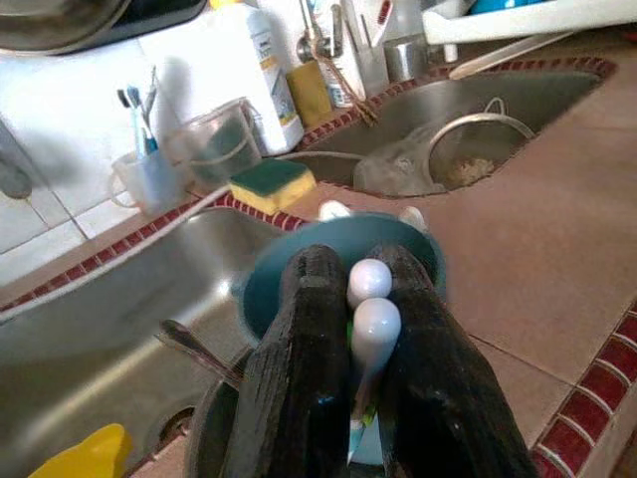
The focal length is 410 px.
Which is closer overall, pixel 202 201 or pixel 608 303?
pixel 608 303

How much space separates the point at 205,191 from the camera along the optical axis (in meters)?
0.534

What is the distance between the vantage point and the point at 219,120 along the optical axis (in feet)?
1.648

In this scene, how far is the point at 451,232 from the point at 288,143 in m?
0.340

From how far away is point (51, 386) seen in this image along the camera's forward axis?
48.1 centimetres

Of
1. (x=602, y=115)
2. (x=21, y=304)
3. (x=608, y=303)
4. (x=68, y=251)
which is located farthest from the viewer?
(x=68, y=251)

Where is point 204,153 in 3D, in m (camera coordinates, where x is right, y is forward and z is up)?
(-0.146, 0.503, 0.104)

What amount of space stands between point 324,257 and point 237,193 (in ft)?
1.377

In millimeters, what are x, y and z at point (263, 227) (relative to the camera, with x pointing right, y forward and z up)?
(-66, 463, 11)

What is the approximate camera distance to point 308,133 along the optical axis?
2.114 feet

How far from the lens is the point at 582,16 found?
1.759 ft

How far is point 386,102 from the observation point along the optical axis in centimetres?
71.0

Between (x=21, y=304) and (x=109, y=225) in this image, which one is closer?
(x=21, y=304)

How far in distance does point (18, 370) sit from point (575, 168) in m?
0.609

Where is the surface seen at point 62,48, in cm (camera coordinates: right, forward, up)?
(-29.2, 45.2, 21.3)

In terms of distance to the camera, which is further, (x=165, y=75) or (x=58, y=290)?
(x=165, y=75)

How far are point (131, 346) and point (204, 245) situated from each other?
16.3 cm

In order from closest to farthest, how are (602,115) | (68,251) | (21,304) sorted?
(602,115)
(21,304)
(68,251)

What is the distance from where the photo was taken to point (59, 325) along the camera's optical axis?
0.472 meters

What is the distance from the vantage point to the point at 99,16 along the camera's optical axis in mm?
452

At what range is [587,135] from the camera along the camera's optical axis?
37.4 centimetres

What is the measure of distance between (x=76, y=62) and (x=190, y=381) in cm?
41.5
